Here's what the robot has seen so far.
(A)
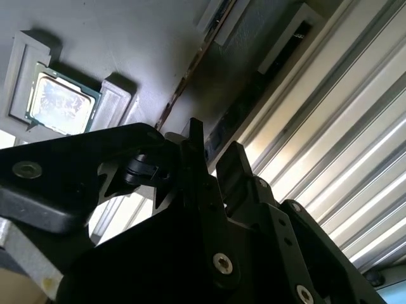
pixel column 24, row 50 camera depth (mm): 134
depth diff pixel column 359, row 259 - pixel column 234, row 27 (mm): 103
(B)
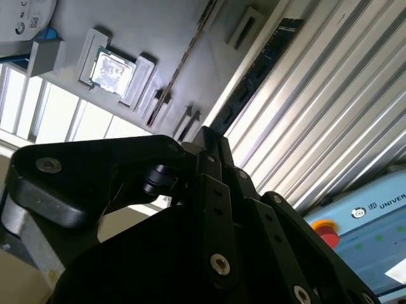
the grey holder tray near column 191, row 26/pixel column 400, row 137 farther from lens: pixel column 400, row 137
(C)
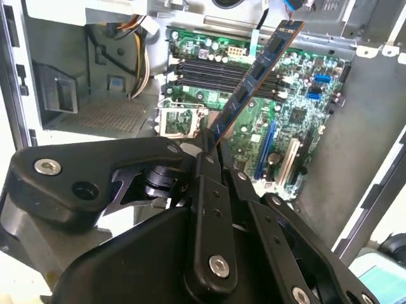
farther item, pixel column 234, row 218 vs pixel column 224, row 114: pixel column 224, row 114
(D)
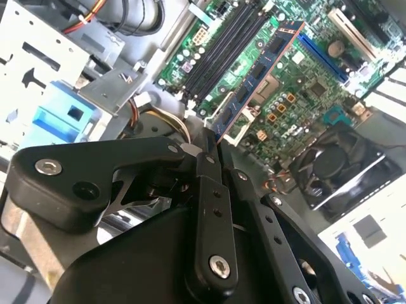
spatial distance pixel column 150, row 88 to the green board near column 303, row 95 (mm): 219
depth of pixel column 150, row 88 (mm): 359
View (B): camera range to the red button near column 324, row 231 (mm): 303
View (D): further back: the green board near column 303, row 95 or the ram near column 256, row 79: green board
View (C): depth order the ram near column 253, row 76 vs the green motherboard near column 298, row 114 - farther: green motherboard
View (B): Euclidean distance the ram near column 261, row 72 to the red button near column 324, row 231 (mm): 246
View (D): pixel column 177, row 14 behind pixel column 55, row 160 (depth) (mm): 246
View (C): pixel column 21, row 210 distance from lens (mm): 65
